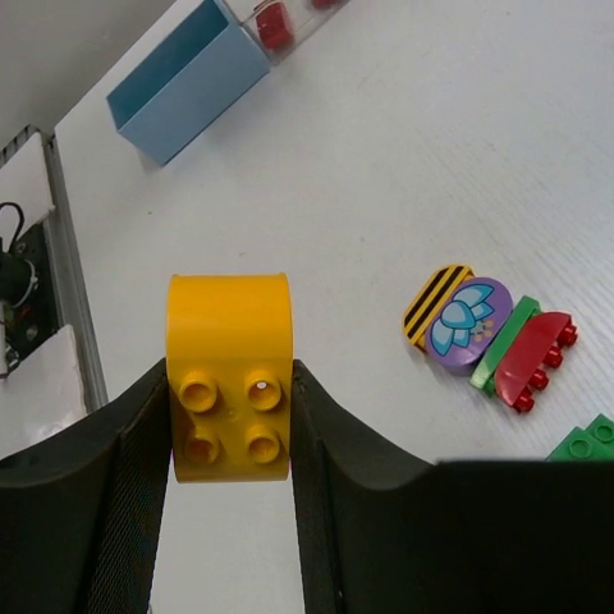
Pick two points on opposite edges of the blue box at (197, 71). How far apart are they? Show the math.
True size: about 16.6 cm
Endpoints: (125, 137), (244, 29)
Apparent size = sqrt((244 - 125)^2 + (137 - 29)^2) = 161 px
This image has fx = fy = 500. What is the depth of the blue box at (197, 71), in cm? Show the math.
Depth = focal length * true size / apparent size = 500 * 16.6 / 161 = 51.6 cm
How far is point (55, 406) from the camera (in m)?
0.564
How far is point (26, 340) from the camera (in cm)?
63.0
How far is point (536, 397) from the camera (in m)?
0.310
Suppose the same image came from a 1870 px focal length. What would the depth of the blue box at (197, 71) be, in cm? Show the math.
Depth = focal length * true size / apparent size = 1870 * 16.6 / 161 = 192.8 cm
